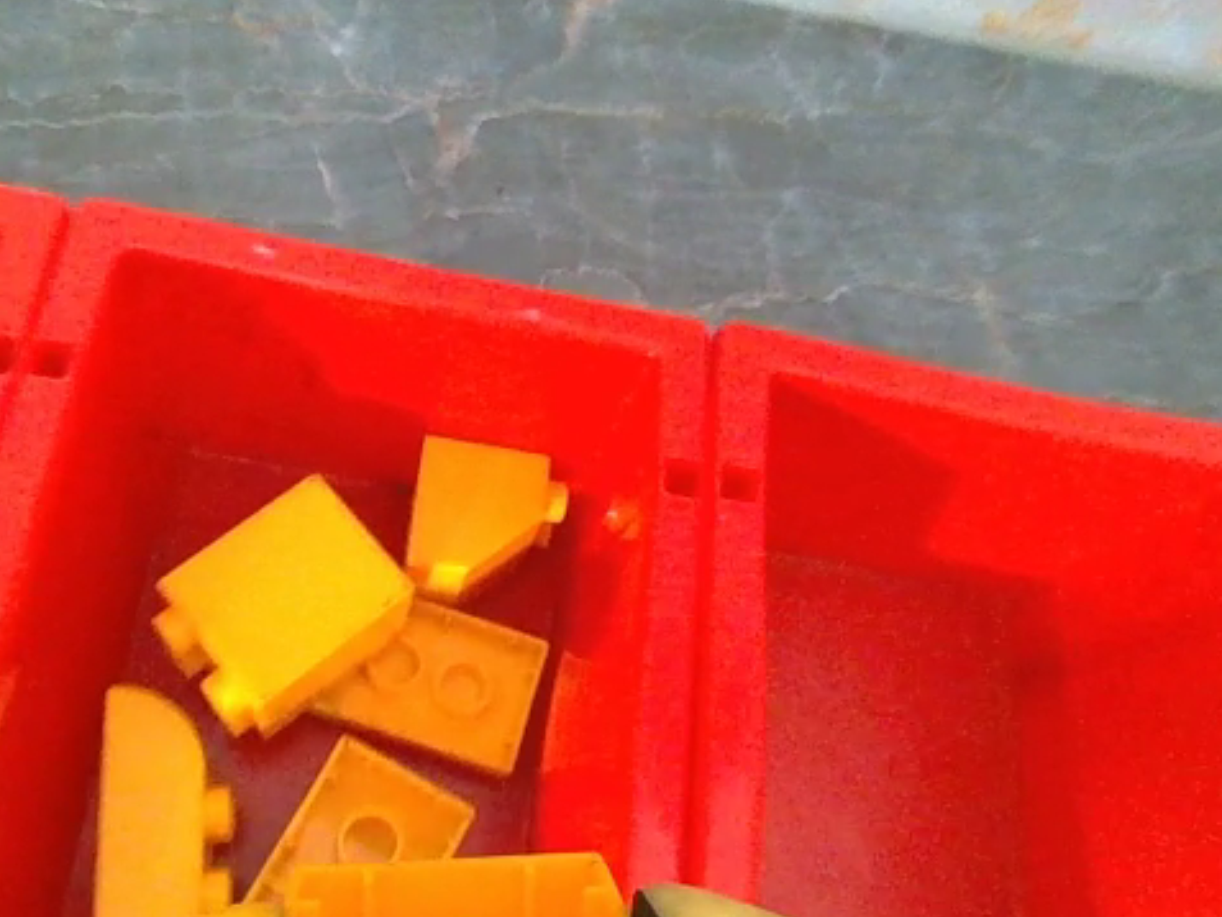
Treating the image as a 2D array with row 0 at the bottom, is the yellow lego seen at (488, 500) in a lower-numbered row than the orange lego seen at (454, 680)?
no

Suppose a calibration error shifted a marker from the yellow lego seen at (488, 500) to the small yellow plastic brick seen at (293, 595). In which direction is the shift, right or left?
left

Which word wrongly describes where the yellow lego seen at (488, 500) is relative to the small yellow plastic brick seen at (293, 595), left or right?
left

